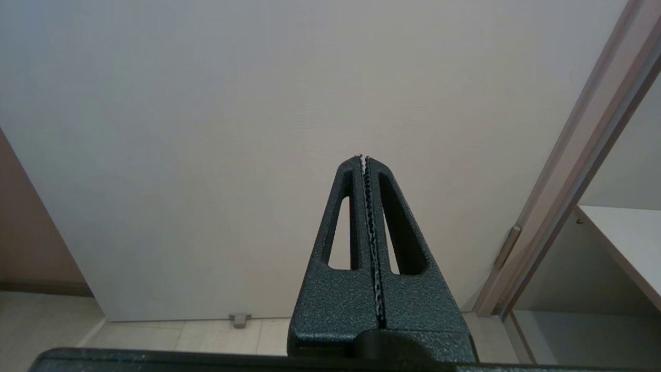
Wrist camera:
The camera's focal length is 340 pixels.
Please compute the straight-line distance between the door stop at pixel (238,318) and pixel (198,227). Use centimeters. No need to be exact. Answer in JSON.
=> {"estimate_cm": 28}
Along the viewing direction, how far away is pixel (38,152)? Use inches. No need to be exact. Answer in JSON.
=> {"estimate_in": 22}
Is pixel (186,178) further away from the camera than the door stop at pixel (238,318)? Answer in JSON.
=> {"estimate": false}
